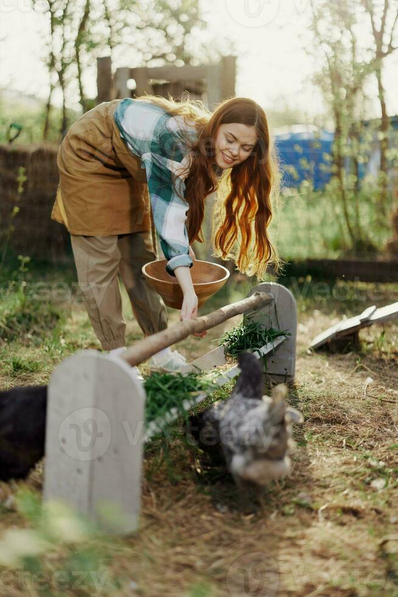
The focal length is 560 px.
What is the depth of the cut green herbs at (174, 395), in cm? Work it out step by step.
Endpoints: (145, 414), (211, 379)
Real size ≈ 27.2 cm
Size in pixels = √((211 − 145)² + (414 − 379)²) = 75 px
Depth = focal length × real size / size in pixels = 560 × 27.2 / 75 = 203.1 cm
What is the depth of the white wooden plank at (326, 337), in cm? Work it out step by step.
Endpoints: (309, 346), (339, 328)
Real size ≈ 24.1 cm
Size in pixels = √((339 − 309)² + (346 − 328)²) = 35 px
Depth = focal length × real size / size in pixels = 560 × 24.1 / 35 = 385.6 cm
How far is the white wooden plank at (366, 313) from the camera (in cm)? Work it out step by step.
Endpoints: (360, 322), (376, 306)
Real size ≈ 14.2 cm
Size in pixels = √((376 − 360)² + (322 − 306)²) = 23 px
Depth = focal length × real size / size in pixels = 560 × 14.2 / 23 = 345.7 cm
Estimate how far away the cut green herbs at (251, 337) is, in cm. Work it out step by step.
Endpoints: (230, 357), (285, 331)
Real size ≈ 31.3 cm
Size in pixels = √((285 − 230)² + (357 − 331)²) = 61 px
Depth = focal length × real size / size in pixels = 560 × 31.3 / 61 = 287.3 cm
